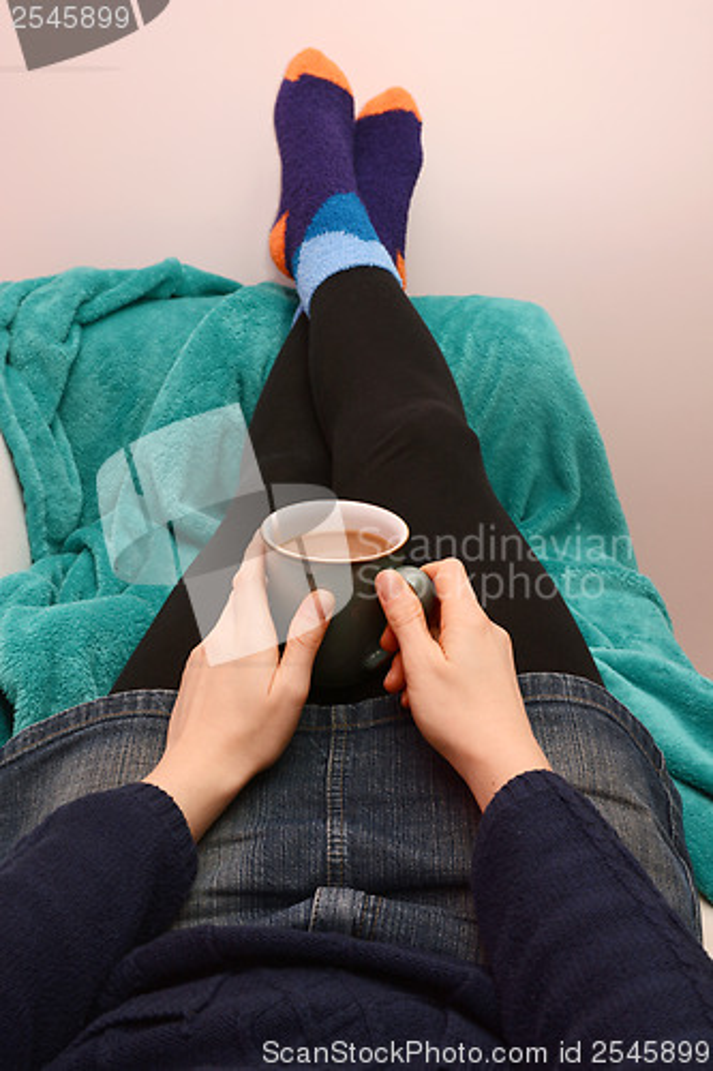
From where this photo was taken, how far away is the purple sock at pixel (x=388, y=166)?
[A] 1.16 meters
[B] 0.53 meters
A

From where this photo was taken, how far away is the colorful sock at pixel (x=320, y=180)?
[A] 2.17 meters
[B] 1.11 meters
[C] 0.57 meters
B

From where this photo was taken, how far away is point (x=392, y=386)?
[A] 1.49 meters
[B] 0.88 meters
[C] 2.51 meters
B

